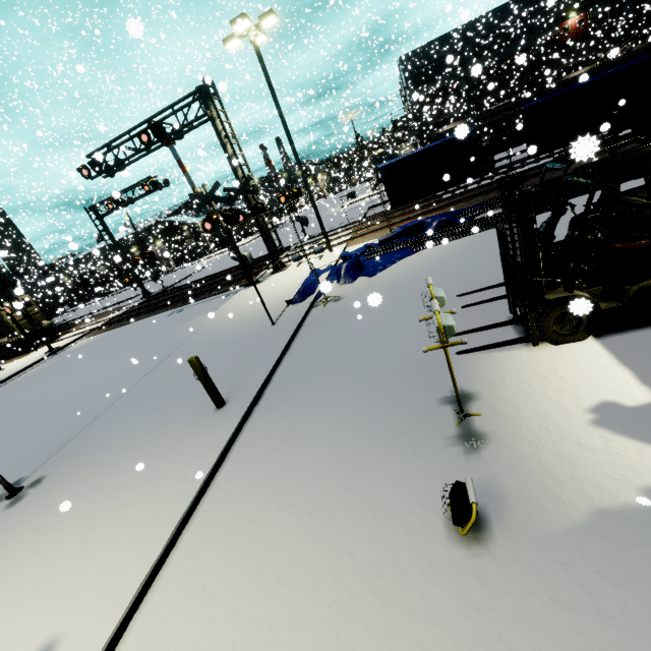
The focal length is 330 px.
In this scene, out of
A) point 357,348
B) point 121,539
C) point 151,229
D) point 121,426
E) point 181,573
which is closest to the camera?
point 181,573

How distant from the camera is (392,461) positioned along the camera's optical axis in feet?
13.1

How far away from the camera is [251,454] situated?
507cm

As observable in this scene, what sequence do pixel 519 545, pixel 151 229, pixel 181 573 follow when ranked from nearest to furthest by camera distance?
1. pixel 519 545
2. pixel 181 573
3. pixel 151 229

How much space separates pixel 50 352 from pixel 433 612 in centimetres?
2720

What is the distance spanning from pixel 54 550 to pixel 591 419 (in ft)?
23.1

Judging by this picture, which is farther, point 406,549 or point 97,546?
point 97,546

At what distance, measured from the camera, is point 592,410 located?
142 inches

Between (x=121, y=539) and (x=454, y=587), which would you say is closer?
(x=454, y=587)

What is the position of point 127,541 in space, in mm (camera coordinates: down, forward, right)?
(2781, 4188, -2545)

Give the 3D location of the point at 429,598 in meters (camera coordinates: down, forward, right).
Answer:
(2.22, 2.64, 0.85)

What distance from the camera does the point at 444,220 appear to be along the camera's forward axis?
12648 mm

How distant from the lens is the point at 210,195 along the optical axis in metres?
15.2

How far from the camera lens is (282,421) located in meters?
5.54

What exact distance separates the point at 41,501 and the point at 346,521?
231 inches

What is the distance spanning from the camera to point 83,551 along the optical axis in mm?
4320

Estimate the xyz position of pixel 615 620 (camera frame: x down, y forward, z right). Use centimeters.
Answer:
(197, 217, 194)

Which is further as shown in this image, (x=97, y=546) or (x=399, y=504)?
(x=97, y=546)

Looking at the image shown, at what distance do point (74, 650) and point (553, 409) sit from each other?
559 centimetres

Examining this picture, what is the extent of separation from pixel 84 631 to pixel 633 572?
195 inches

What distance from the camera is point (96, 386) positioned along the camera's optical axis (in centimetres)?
1194

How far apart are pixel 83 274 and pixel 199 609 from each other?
7491cm

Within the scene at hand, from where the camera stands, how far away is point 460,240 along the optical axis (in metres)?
11.1
